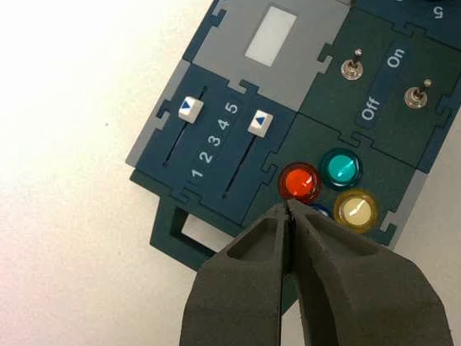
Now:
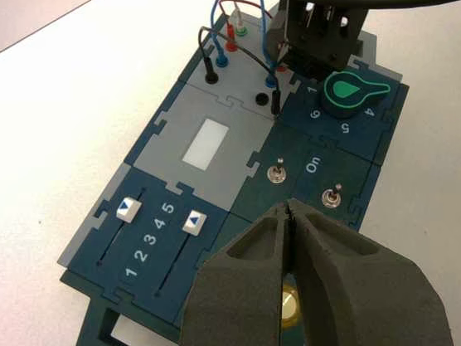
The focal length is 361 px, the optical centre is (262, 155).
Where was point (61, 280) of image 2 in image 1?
[131, 179]
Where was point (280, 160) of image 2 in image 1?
[358, 52]
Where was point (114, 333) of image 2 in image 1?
[184, 230]
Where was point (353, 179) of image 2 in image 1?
[444, 75]
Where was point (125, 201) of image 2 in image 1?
[187, 100]
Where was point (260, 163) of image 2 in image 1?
[333, 57]
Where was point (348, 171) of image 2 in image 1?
[439, 65]
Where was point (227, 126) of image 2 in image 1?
[295, 14]
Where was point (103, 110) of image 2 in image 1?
[156, 5]
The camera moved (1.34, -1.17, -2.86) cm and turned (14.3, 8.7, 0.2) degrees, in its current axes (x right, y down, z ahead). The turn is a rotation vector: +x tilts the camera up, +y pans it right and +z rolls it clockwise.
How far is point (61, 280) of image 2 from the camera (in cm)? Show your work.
In image 1: (131, 179)
Lens distortion: small
Without the rotation = (131, 179) rotated by (-14.3, -8.7, -0.2) degrees = (56, 279)
Parallax in x = 56 - 61 = -5 px, too small to triangulate
Depth ≈ 28.8 cm
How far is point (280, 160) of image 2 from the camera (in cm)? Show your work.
In image 1: (358, 52)
Lens distortion: small
Without the rotation = (358, 52) rotated by (-14.3, -8.7, -0.2) degrees = (298, 146)
Parallax in x = 298 - 280 = 18 px
Pixels from centre = 298 - 262 = 36 px
Depth = (focal length * move right - pixels from centre * move ahead) / parallax = (361 * 1.34 - 36 * (-2.86)) / 18 = (483.74 - (-102.96)) / 18 = 586.7 / 18 = 32.6 cm
